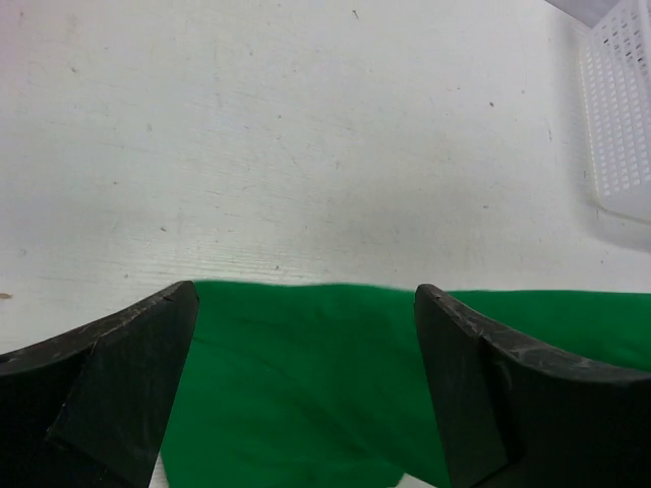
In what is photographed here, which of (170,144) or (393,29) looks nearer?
(170,144)

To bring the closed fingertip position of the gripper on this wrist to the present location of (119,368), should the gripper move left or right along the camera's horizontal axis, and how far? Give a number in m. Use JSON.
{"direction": "left", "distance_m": 0.042}

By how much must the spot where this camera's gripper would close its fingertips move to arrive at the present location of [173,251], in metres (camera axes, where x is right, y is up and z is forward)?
(-0.104, 0.014, 0.152)

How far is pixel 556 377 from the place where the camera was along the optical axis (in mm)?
61

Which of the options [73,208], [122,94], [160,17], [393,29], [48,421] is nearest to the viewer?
[48,421]

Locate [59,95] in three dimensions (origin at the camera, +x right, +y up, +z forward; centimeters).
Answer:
(-18.7, 11.1, 28.6)

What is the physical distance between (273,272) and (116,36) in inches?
8.84

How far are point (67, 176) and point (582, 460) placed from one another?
319 millimetres

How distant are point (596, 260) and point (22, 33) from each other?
2.182 feet

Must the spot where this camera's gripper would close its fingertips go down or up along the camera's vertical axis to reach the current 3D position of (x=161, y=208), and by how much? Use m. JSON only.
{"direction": "up", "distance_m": 0.046}

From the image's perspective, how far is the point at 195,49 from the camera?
0.338 meters

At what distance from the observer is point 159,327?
11.7 cm

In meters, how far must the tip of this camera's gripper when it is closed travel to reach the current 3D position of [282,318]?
0.182

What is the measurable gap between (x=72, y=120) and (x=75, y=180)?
45 mm

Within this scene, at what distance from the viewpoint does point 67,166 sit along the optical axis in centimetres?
28.0

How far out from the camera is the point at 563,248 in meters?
0.509

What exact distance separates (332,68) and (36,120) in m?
0.260

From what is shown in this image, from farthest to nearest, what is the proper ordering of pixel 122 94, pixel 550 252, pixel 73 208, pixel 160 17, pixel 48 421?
pixel 550 252
pixel 160 17
pixel 122 94
pixel 73 208
pixel 48 421

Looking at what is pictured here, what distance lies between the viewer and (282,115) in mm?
363

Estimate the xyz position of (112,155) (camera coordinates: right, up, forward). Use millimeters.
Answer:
(-152, 69, 294)

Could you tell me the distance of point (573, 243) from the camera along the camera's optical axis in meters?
0.521

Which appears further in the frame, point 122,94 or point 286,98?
point 286,98

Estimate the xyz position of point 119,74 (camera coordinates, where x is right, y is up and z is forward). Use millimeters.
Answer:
(-154, 134, 307)

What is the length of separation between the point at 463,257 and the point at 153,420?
37.9 cm

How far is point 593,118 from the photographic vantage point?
58.0 centimetres

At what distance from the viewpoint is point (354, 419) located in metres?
0.331

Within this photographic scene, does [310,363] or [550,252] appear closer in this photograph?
[310,363]
